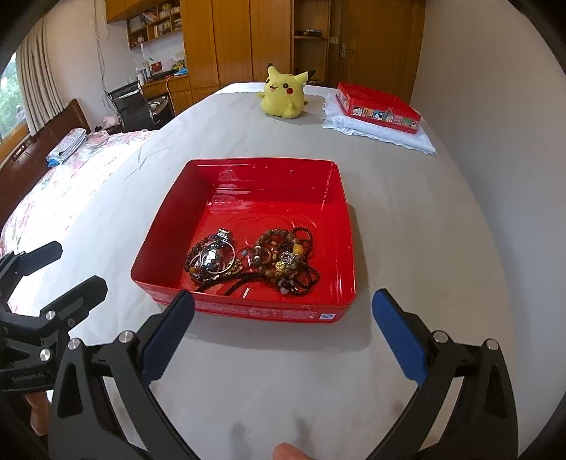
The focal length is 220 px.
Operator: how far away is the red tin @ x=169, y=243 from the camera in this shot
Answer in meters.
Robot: 0.279
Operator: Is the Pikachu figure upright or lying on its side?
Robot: Upright
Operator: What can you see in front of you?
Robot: I see a pale grey surface in a room with wooden cabinets, holding a red container of beaded jewellery, a yellow Pikachu figure and a red box on a white cloth, with black gripper parts in the foreground.
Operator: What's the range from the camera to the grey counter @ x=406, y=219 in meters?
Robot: 0.338
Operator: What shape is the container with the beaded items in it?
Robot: It is roughly rectangular with rounded corners and sloping sides.
